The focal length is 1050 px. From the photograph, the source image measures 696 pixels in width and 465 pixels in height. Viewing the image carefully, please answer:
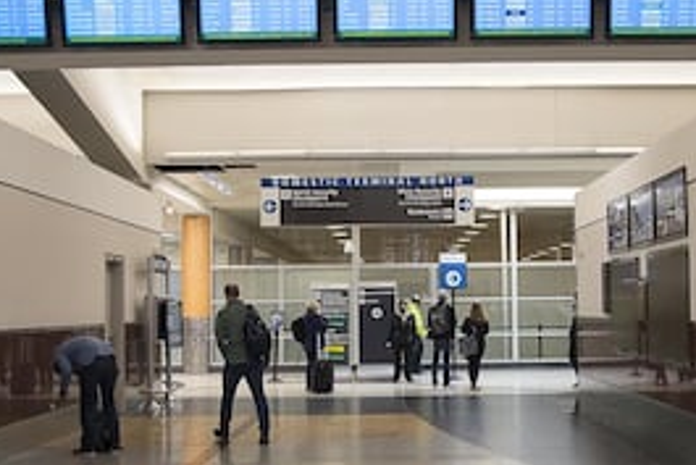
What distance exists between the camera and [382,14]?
5.29 metres

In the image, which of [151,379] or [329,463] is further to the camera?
[151,379]

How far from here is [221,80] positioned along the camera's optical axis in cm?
1575

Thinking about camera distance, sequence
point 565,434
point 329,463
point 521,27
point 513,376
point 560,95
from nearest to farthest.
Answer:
point 521,27, point 329,463, point 565,434, point 560,95, point 513,376

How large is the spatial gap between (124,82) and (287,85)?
2.56 metres

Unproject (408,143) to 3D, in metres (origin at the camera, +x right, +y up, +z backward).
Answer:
(0.96, 1.40, -16.42)

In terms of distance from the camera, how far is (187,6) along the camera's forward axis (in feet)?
17.6

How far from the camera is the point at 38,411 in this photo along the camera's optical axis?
11807 millimetres

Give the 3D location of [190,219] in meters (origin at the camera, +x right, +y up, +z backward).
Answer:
(-3.65, 0.31, -24.64)

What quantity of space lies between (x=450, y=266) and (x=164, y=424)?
10083 millimetres

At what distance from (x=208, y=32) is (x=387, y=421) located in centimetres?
913

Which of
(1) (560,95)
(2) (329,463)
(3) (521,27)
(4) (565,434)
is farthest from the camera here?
(1) (560,95)

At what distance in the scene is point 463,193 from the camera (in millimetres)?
18847

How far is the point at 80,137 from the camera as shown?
13.9 meters

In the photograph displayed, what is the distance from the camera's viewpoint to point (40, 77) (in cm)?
1128

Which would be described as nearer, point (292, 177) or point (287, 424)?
point (287, 424)

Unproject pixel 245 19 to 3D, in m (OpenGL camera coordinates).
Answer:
(-0.51, 1.07, -5.33)

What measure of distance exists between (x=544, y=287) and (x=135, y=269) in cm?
1226

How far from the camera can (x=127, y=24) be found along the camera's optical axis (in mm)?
5343

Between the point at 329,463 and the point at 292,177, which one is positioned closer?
the point at 329,463

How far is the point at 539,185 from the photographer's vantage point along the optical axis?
21761 millimetres

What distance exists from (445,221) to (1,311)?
31.6 ft

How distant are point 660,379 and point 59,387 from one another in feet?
22.8
